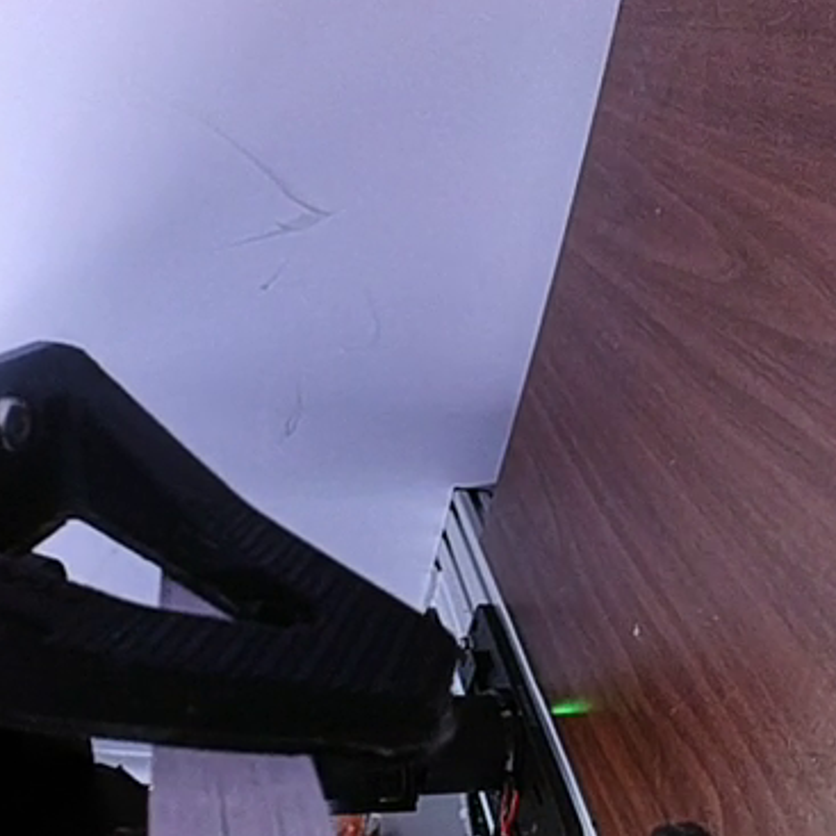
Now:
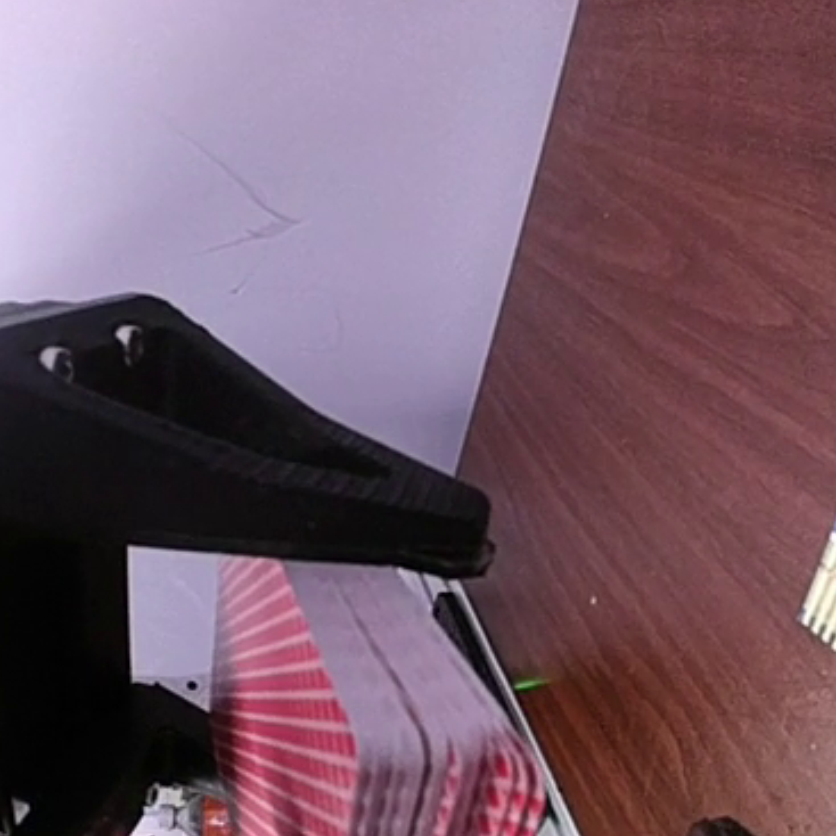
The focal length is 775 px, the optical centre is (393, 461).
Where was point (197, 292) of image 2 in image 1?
[224, 289]
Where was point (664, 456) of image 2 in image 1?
[716, 483]
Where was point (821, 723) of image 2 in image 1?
out of view
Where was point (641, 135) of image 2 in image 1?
[694, 123]
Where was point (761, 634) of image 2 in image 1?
[815, 692]
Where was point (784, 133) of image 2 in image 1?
out of view
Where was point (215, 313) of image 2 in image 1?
[244, 310]
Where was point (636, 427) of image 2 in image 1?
[687, 447]
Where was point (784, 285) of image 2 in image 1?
out of view
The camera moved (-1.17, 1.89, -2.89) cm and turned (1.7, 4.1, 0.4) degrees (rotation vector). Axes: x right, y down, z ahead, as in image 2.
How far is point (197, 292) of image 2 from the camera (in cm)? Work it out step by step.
Same point in image 1: (224, 289)
Lens distortion: too large to triangulate
Estimated depth ~ 52.3 cm
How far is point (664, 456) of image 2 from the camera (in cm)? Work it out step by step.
Same point in image 1: (716, 483)
Lens distortion: too large to triangulate
Estimated depth ~ 33.5 cm
